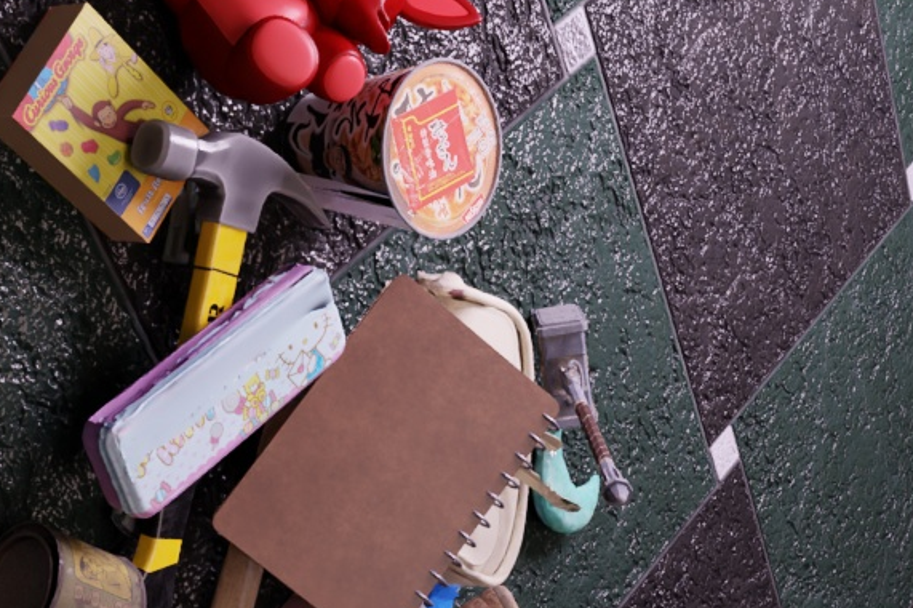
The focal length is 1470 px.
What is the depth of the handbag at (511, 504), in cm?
113.4
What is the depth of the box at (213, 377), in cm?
95.3
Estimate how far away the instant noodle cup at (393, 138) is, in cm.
105.4
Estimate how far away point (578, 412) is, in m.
1.138
